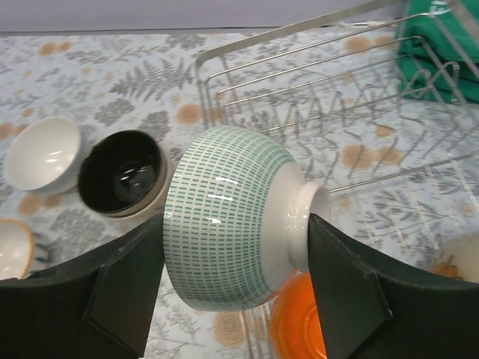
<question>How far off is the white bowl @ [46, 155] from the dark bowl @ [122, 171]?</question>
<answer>Around 15.5cm.</answer>
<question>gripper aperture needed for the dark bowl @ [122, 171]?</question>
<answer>About 11.0cm, judging by the image.</answer>
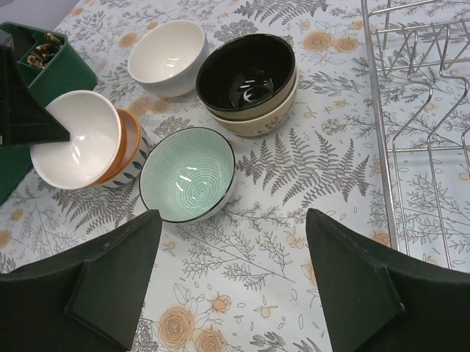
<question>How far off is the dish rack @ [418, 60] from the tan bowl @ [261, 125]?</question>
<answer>Around 21.7cm.</answer>
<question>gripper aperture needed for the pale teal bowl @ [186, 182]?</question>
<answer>About 10.4cm, judging by the image.</answer>
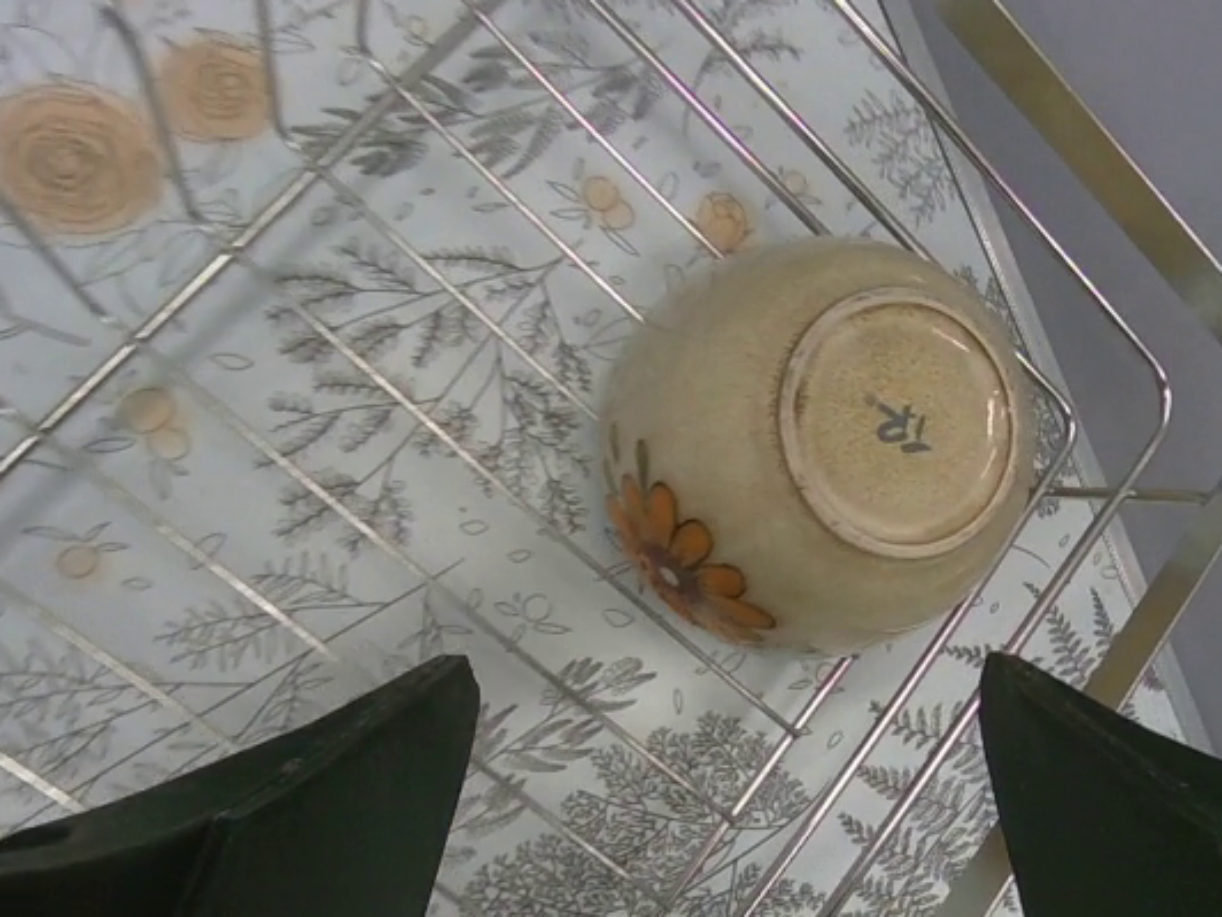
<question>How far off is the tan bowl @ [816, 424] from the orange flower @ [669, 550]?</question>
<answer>Around 4.5cm.</answer>
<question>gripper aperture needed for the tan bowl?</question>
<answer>About 10.1cm, judging by the image.</answer>
